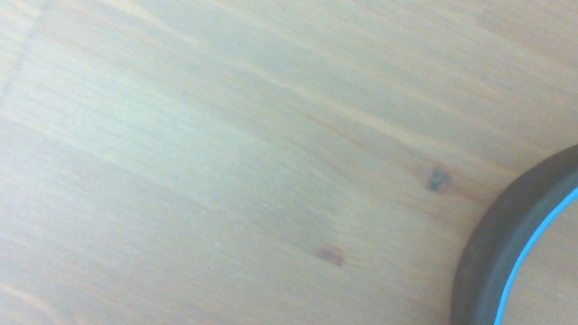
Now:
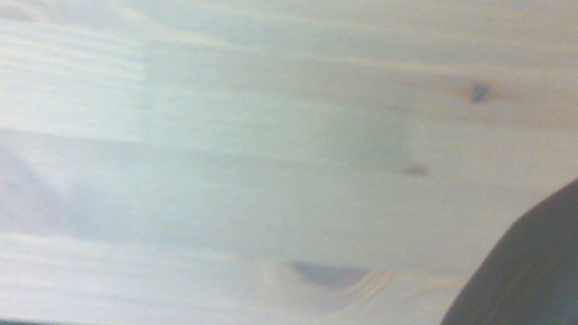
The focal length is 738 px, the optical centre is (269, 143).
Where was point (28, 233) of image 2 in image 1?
out of view
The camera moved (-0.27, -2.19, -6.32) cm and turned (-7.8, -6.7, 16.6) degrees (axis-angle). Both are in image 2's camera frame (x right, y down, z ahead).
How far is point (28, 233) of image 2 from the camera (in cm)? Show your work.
In image 1: out of view, so can't triangulate
Estimated depth ≈ 30.0 cm
